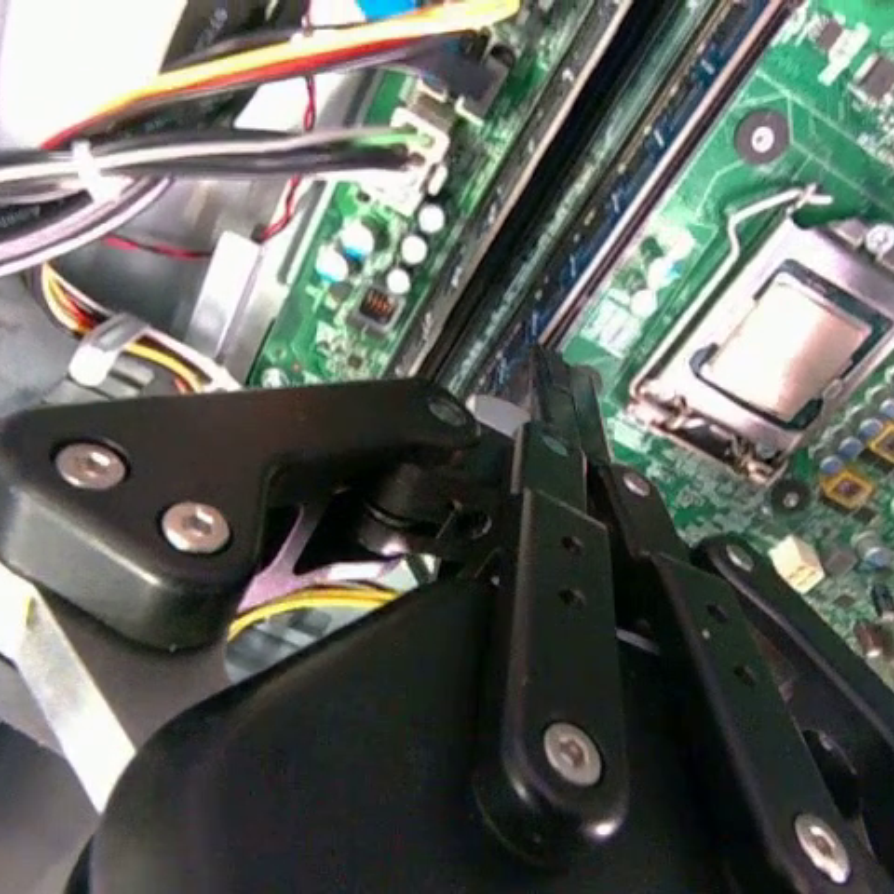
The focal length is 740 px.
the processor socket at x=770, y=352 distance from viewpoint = 18.9 cm
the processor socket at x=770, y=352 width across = 6.8 cm
